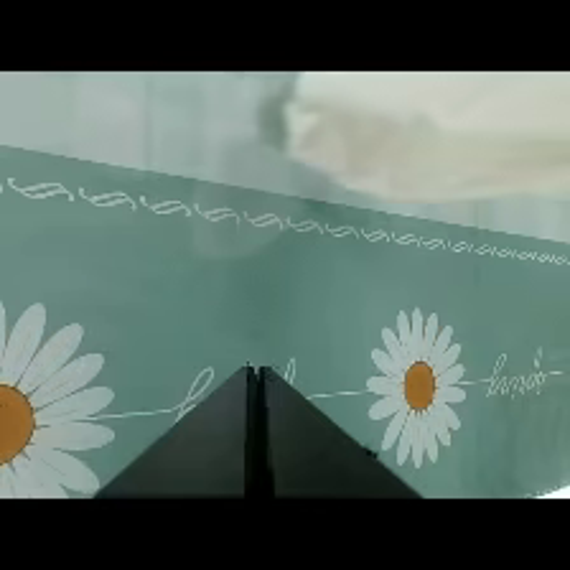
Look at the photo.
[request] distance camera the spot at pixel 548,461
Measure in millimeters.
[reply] 606 mm.
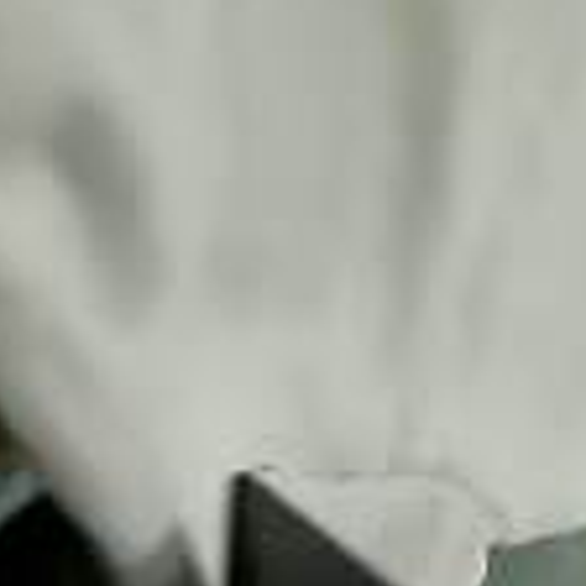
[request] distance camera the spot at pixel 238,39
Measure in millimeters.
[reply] 167 mm.
